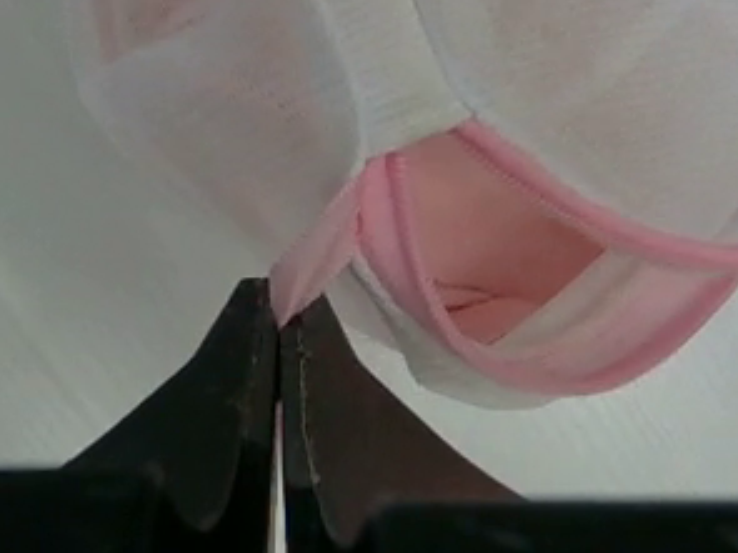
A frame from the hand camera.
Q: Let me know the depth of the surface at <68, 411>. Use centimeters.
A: 24.3 centimeters or so.
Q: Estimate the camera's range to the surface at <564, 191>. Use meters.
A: Somewhere near 0.141 meters.
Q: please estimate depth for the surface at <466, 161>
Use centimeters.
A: The depth is 13.7 centimeters.
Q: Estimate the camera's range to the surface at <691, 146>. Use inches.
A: It's about 5.6 inches away.
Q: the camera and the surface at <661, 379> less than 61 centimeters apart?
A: yes
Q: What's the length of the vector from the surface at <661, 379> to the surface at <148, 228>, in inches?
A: 5.9 inches
